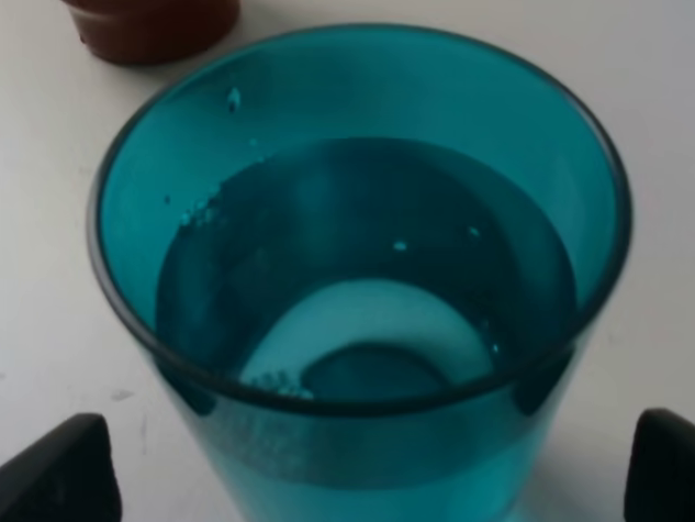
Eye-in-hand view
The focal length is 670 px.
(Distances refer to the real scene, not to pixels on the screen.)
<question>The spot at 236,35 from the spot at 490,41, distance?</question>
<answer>about 0.11 m</answer>
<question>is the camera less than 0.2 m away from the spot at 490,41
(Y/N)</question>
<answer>N</answer>
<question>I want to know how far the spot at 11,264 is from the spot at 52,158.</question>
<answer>about 0.05 m</answer>
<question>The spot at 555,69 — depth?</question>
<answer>about 0.26 m</answer>
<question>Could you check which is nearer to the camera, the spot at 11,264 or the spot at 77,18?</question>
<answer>the spot at 11,264</answer>
